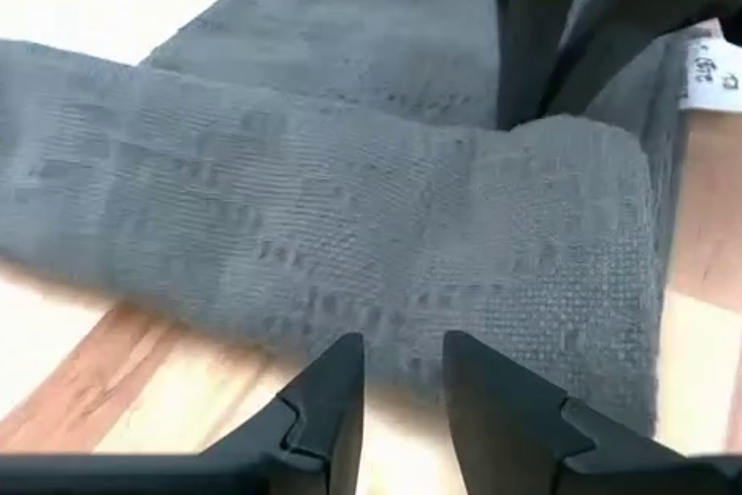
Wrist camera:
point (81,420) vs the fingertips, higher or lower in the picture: lower
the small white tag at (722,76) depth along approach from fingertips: 5.7 inches
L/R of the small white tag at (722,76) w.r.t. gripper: right
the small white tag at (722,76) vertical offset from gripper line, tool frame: up by 2.3 inches
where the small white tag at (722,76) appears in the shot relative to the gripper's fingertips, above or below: above
